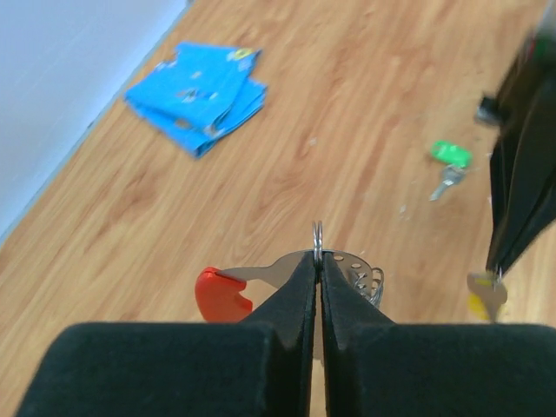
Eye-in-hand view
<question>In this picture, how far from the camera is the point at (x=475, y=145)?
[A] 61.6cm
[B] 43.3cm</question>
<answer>B</answer>
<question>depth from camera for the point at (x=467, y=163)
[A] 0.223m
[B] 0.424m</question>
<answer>B</answer>
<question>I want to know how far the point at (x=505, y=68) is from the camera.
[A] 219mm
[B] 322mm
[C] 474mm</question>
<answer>C</answer>
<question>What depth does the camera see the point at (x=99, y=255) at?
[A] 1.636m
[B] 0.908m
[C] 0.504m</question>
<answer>C</answer>
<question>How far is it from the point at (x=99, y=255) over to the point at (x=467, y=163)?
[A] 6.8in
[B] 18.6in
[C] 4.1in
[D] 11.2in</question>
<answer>B</answer>
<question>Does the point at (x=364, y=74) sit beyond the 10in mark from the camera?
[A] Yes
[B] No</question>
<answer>A</answer>
